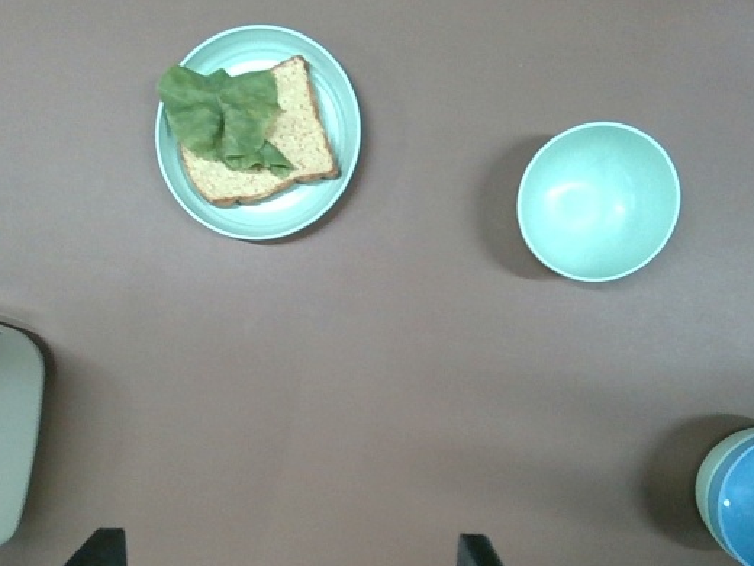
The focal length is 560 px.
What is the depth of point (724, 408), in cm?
53.8
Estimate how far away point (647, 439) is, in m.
0.548
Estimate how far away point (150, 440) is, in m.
0.602
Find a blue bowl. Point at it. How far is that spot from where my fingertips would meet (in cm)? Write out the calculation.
Where the fingertips would meet: pixel (292, 564), depth ≈ 16.4 cm
Blue bowl: pixel (747, 499), depth ≈ 51.5 cm
Ahead = object depth − fingertip depth = 51.5 − 16.4 = 35.1 cm
Right of the fingertips ≈ 39.8 cm
Down from the fingertips ≈ 7.5 cm
Total distance = √(ahead² + right² + down²) = √(35.1² + 39.8² + 7.5²) = 53.6 cm
